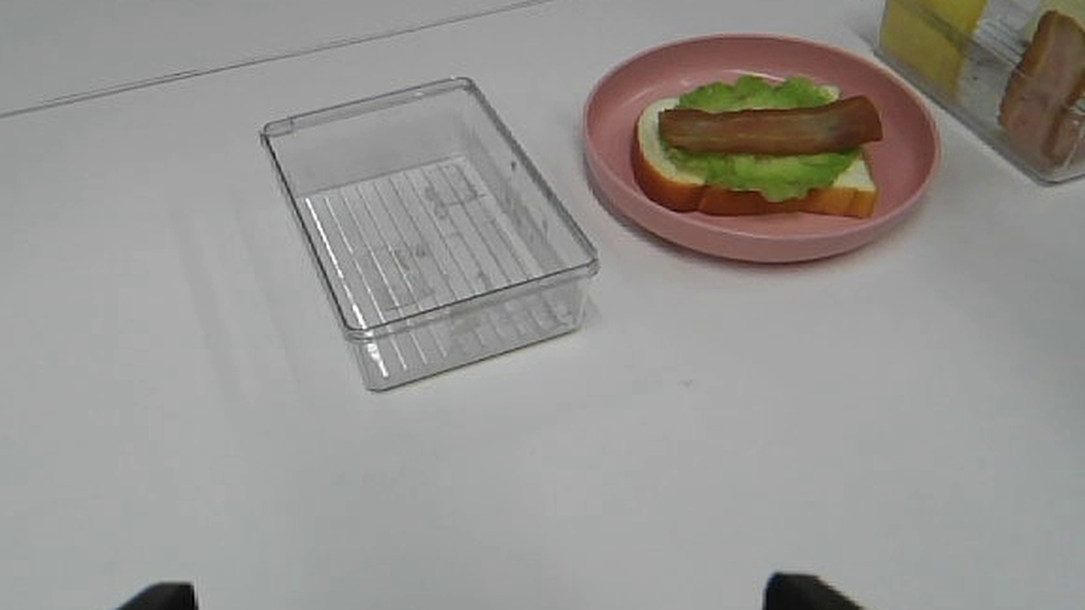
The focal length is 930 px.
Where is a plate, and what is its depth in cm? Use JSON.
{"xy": [902, 161], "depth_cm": 55.9}
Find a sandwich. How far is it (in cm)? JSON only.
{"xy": [751, 146], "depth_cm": 54.4}
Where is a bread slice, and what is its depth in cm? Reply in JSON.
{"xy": [676, 189], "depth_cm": 54.4}
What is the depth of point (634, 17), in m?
0.714
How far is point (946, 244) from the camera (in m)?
0.538
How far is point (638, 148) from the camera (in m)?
0.567
